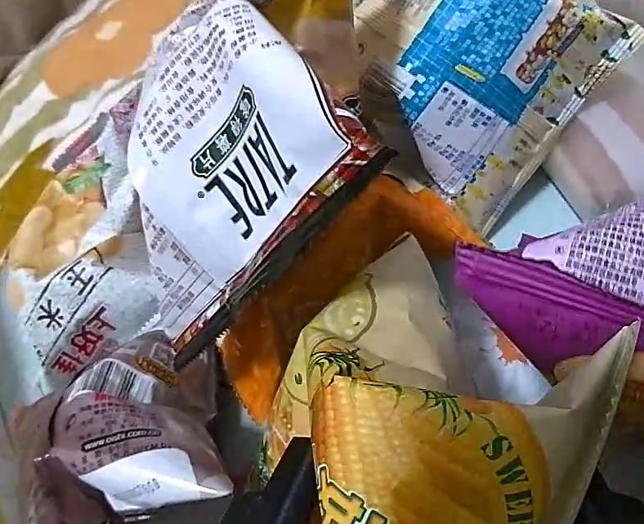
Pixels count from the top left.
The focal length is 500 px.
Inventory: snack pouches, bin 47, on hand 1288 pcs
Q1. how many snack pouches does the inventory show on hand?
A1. The inventory shows 1288 pcs on hand.

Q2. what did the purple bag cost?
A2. Can't tell the purple bag's price from a photo.

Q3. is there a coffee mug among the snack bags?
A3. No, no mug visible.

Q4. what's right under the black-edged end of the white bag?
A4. An orange wrapper.

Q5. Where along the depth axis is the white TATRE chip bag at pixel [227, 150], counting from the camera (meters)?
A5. 0.121

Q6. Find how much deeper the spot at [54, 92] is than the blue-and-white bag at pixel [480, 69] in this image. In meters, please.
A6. 0.612

